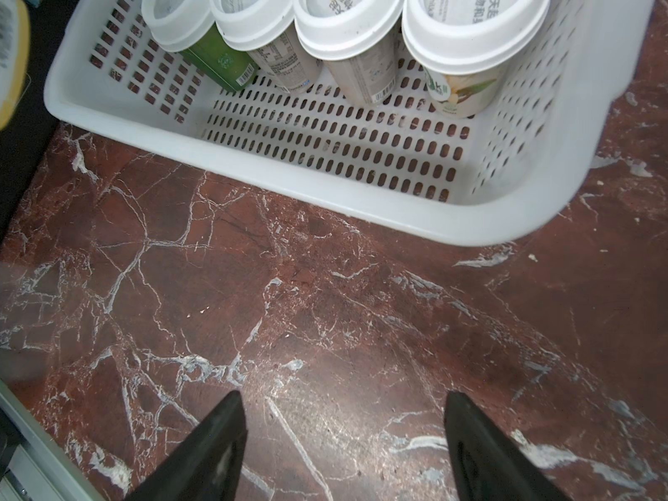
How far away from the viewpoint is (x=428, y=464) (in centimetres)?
17.7

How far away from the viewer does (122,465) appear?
255 millimetres

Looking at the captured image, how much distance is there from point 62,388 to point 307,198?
0.355m

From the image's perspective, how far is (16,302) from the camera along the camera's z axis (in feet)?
1.170

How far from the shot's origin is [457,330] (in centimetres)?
18.6

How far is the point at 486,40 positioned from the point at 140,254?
0.338 metres

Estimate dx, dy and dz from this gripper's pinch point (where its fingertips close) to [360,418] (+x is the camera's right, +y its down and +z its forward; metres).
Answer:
(0.015, 0.059, 0.100)

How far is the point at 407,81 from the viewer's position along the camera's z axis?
23.1 cm

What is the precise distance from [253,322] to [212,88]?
23.7 centimetres

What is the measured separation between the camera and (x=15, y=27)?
34.2 cm

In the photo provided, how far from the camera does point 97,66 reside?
237mm

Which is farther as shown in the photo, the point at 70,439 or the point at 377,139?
the point at 70,439

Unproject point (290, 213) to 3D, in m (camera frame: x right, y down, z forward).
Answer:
(-0.038, -0.031, 0.248)

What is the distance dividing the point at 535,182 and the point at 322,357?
6.76 inches

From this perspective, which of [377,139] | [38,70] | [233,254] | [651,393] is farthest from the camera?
[38,70]

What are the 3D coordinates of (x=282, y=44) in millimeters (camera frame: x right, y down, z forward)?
(-37, -142, 206)

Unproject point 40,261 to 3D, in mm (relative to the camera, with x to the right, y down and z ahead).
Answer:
(-361, 12, 358)

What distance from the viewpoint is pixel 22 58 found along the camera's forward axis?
356 mm

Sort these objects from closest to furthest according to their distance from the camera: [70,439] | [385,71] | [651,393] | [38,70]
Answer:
[651,393]
[385,71]
[70,439]
[38,70]

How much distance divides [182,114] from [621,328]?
389 mm

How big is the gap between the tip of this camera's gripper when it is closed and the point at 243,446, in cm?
3.7

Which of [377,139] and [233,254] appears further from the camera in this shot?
[233,254]

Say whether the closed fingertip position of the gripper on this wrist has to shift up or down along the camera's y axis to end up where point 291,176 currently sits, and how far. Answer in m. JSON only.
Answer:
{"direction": "up", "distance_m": 0.080}

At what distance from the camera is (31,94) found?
373 millimetres

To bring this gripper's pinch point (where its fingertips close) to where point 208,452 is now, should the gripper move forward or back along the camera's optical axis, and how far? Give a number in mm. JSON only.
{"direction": "back", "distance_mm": 22}

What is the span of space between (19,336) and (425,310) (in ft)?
1.506

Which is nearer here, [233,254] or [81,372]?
[233,254]
